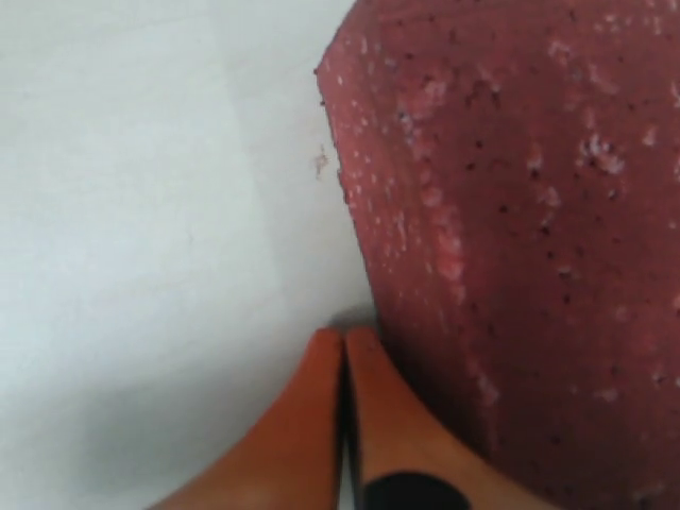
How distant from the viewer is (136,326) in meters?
0.118

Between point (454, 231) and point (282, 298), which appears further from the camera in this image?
point (282, 298)

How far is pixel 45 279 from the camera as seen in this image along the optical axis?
0.114 meters

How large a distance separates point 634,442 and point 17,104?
0.448ft

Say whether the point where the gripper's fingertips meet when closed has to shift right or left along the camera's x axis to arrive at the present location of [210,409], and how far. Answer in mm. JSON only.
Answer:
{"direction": "left", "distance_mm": 31}

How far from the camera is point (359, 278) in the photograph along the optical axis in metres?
0.130

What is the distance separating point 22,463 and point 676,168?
0.464 feet

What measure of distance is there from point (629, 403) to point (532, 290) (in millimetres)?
27

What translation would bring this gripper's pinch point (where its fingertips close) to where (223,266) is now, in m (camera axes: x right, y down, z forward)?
(-0.029, -0.024, 0.003)

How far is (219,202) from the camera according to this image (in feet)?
0.401

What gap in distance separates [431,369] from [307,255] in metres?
0.042

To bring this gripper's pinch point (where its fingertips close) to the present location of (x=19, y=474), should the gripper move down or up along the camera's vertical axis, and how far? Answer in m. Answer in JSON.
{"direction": "down", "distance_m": 0.020}

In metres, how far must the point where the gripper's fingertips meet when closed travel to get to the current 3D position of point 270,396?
0.020

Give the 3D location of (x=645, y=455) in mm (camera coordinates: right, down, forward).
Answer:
(53, 38, 90)

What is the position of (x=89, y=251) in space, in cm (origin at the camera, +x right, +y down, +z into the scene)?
(-5.5, 0.4, 11.6)

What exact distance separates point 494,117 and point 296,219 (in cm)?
5.7

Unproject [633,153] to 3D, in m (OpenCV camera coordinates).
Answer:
(0.051, -0.013, 0.091)

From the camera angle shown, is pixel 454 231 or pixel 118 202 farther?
pixel 118 202

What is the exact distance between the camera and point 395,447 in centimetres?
7.1

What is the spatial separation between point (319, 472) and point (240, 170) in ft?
0.248

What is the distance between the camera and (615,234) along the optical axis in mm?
90

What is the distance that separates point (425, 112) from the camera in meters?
0.083

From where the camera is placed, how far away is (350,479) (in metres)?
0.104

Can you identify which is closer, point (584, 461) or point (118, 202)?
point (584, 461)

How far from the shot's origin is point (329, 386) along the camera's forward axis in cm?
9.0
